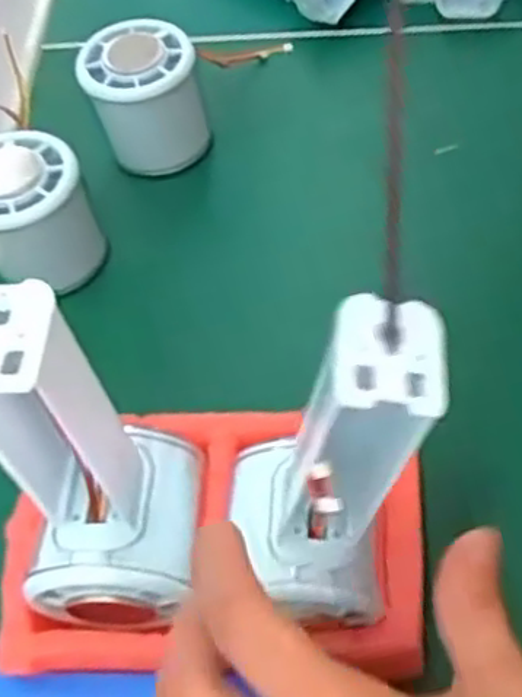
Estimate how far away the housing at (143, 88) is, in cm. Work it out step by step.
Edges: (114, 23), (186, 169)
Real span: about 8.2 cm
Apparent span = sqrt((186 - 114)^2 + (169 - 23)^2) = 163 px
Focal length: about 880 px
Distance from the camera = focal length * real span / apparent span = 880 * 8.2 / 163 = 44.3 cm
